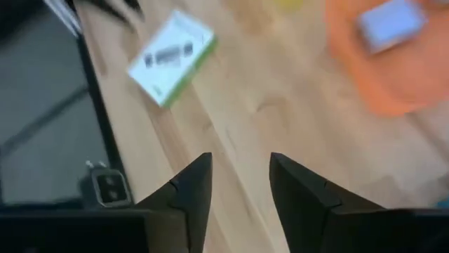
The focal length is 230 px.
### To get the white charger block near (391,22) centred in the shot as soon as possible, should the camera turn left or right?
right

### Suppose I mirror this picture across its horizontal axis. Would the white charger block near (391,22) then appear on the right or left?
right

